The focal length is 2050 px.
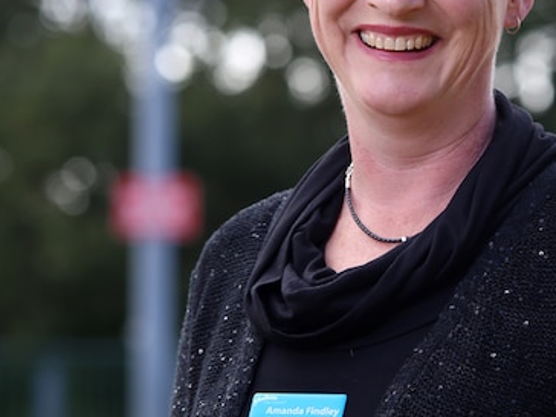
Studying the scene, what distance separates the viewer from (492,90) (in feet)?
7.87

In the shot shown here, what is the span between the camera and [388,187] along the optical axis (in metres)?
2.41

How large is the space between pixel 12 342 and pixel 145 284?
5.50 metres

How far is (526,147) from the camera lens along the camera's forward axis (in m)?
2.33

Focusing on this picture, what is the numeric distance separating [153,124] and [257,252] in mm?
13090

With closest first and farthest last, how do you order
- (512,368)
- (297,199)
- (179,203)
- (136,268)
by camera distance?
(512,368) → (297,199) → (179,203) → (136,268)

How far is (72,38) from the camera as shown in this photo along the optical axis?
2009 centimetres

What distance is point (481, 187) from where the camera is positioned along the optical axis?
228 cm

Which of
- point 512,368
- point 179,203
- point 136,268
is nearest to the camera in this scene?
point 512,368

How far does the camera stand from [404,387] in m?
2.20

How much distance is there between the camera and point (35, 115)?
1969 cm

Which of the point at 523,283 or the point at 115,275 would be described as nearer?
the point at 523,283

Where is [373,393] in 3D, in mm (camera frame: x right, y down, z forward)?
(103, 200, 2231)

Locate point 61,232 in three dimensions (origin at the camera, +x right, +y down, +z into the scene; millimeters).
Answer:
(-2068, 232, 19869)

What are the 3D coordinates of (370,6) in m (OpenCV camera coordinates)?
(0.10, -0.23, 2.33)

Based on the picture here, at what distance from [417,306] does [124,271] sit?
1813 cm

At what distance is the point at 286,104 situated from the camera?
20.2 meters

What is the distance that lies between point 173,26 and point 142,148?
17.5 ft

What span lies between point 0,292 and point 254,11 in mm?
3851

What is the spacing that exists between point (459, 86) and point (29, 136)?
17821 millimetres

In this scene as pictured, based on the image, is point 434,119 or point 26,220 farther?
point 26,220

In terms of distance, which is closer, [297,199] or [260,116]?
[297,199]

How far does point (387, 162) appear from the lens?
241cm
